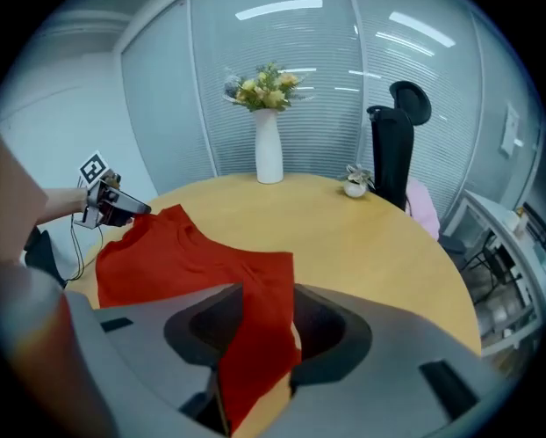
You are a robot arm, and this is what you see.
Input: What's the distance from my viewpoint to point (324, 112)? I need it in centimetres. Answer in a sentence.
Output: Point (324, 112) appears at a camera distance of 64 centimetres.
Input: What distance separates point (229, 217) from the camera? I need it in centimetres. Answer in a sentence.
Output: The camera is separated from point (229, 217) by 30 centimetres.
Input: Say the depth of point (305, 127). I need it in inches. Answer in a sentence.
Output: The depth of point (305, 127) is 28 inches.
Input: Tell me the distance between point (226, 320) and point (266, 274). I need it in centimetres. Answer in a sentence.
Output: The vector from point (226, 320) to point (266, 274) has a length of 9 centimetres.
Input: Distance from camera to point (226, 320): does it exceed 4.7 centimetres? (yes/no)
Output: Yes.
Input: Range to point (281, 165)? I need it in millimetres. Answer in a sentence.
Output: Point (281, 165) appears at a camera distance of 432 millimetres.
